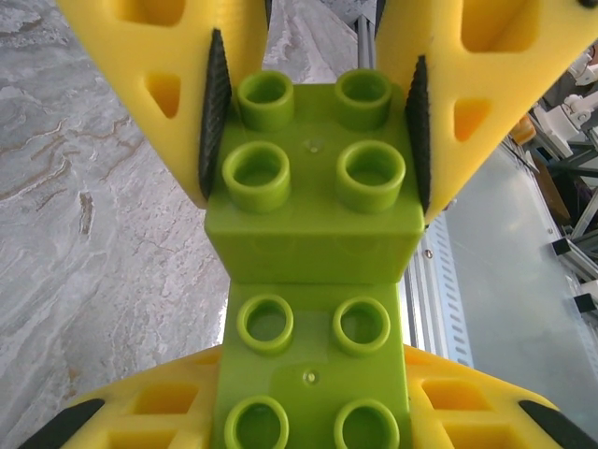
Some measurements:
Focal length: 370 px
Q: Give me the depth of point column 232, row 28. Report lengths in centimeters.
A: Around 5.6 centimeters
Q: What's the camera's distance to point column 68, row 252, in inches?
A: Around 6.8 inches
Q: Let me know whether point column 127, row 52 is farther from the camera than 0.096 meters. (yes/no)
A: No
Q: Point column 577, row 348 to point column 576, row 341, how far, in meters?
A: Around 0.013 meters
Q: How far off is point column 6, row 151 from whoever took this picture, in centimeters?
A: Around 17.5 centimeters
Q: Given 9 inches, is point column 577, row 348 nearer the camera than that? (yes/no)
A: No
